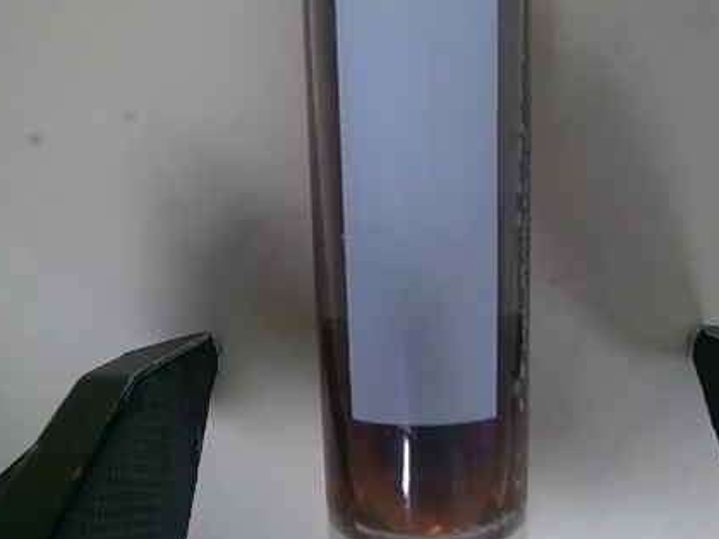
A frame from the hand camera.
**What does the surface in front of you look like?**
Plain, off-white surface

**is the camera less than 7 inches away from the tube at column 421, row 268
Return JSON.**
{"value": true}

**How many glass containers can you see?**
One

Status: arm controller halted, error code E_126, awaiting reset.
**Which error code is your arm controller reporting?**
My arm controller is reporting error code E_126.

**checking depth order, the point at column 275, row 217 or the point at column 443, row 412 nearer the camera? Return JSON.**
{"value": "point at column 443, row 412"}

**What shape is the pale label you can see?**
Rectangular

